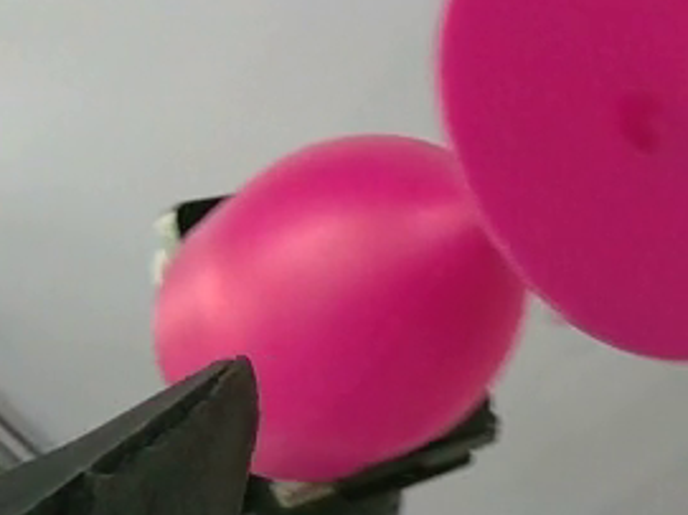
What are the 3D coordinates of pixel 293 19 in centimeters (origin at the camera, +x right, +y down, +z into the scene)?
(-3.2, -15.9, 67.7)

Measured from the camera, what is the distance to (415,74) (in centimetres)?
66.4

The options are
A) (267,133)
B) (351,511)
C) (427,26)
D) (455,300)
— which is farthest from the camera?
(267,133)

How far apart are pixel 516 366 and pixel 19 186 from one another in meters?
0.393

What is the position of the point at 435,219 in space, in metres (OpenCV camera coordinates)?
(0.022, -0.009, 0.237)

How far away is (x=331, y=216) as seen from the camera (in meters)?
0.249

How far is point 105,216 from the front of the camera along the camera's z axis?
2.544ft

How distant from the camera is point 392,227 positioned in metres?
0.241

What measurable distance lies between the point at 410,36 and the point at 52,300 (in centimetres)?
35.8

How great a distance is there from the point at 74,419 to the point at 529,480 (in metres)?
0.372

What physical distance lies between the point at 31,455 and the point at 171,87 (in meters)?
0.350

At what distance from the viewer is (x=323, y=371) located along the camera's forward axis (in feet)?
0.822

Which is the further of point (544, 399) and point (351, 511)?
point (544, 399)

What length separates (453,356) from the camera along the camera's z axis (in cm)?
24.7

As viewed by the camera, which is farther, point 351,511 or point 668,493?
point 668,493

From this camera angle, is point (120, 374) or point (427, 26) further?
point (120, 374)

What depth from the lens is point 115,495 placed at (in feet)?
0.337

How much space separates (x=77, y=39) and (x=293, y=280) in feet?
1.746

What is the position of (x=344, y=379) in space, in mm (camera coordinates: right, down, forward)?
(1, 30, 250)

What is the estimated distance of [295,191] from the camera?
25.9cm

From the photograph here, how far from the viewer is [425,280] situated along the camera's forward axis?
0.783 ft

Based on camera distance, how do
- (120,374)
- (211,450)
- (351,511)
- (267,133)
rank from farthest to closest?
(120,374)
(267,133)
(351,511)
(211,450)

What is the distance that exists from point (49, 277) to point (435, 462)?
54.9 centimetres
